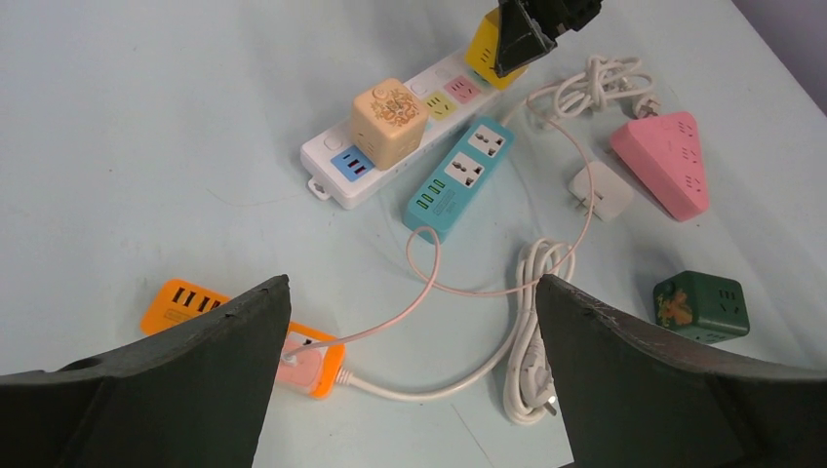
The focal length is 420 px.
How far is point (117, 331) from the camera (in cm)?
34.8
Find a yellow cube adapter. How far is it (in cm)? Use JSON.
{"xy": [481, 54], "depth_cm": 45.6}
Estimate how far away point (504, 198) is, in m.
0.471
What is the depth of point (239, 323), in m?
0.106
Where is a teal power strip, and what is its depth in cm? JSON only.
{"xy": [449, 189], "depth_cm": 42.7}
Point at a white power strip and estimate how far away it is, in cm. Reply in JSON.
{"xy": [457, 95], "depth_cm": 48.6}
